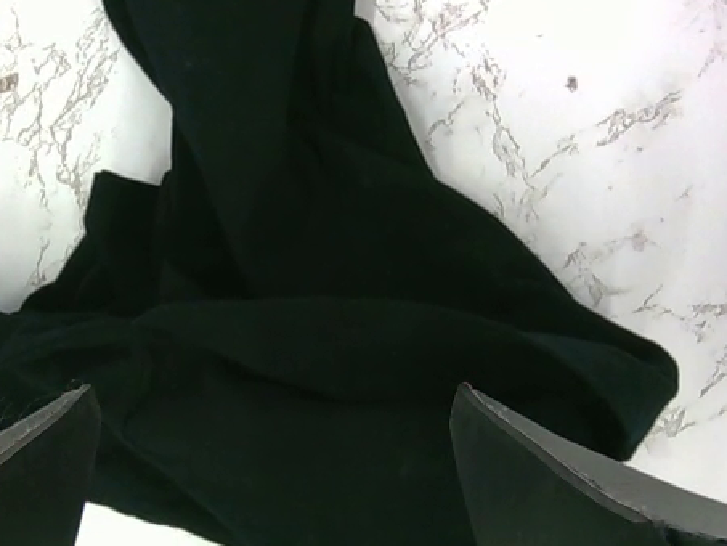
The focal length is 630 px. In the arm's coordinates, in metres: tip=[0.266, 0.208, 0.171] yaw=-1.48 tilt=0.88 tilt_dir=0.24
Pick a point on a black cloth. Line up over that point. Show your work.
Black cloth: pixel (275, 315)
Going straight down, the gripper lands at: (308, 383)
Gap right in the image ≈ -0.011 m
Gap up in the image ≈ 0.023 m
Image right, in the arm's axes = (cos(yaw), sin(yaw)) = (cos(-1.48), sin(-1.48)) = (0.091, -0.996)
Image up, in the arm's axes = (-sin(yaw), cos(yaw)) = (0.996, 0.091)
Move = gap right × image right + gap up × image up = -0.011 × (0.091, -0.996) + 0.023 × (0.996, 0.091) = (0.022, 0.013) m
Goal = tip + move = (0.266, 0.208) + (0.022, 0.013) = (0.288, 0.221) m
Distance to move = √(0.022² + 0.013²) = 0.026 m
Lined up already (within 0.02 m)? 0.026 ≥ 0.02, so no
